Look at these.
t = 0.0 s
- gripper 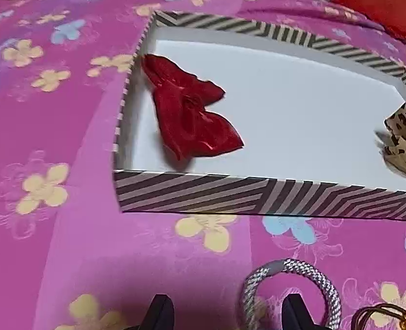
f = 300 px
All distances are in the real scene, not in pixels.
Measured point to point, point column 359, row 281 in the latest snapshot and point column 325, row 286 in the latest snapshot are 3.0 centimetres apart.
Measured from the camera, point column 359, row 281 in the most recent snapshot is 15.3 centimetres away.
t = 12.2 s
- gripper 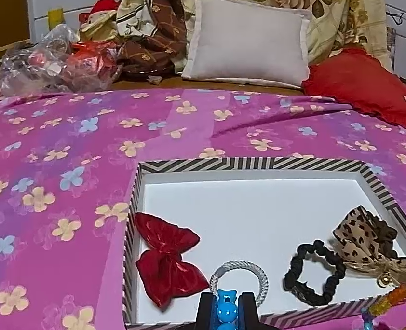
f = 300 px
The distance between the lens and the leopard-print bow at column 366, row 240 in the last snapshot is 27.2 centimetres.
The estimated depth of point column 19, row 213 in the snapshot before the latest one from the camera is 15.8 centimetres.
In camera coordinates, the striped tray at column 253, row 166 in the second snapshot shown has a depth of 39.8 centimetres.
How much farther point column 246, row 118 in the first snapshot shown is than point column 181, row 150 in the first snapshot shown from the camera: 6.5 centimetres.
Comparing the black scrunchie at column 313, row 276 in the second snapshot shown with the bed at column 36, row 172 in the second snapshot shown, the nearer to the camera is the black scrunchie.
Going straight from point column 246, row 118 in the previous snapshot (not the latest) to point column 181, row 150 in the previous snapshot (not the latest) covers 8.5 centimetres.
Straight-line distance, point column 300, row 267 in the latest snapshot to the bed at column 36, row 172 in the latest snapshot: 41.7 centimetres.
